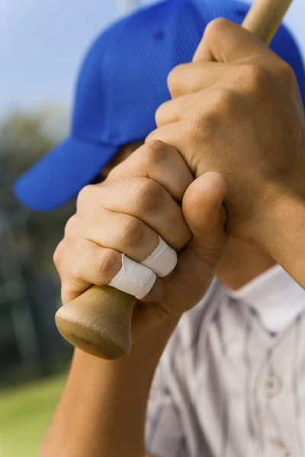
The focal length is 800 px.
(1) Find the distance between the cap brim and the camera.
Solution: Close to 60.7cm.
